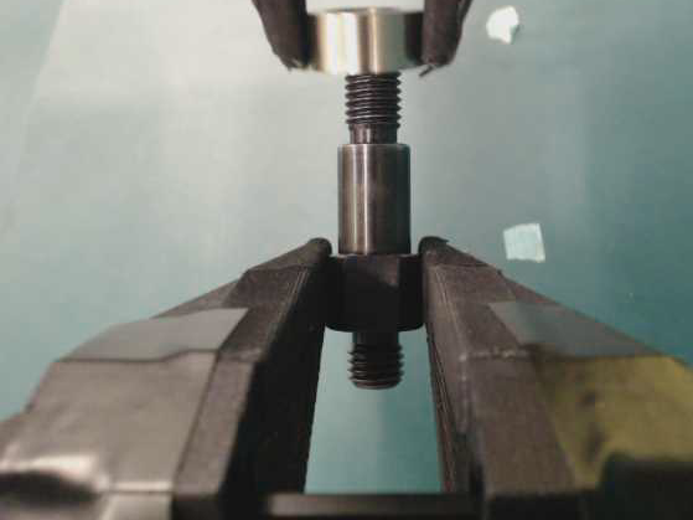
Question: I'm about to grab the washer @ (x=362, y=39). How wide is it?
Answer: 12 mm

Question: what is distance of the shaft @ (x=372, y=191) to the camera
Answer: 157 mm

Question: How long is the washer @ (x=362, y=39) in reality?
Answer: 21 mm

Question: How far back from the lens is the washer @ (x=362, y=39)?
Answer: 150 mm

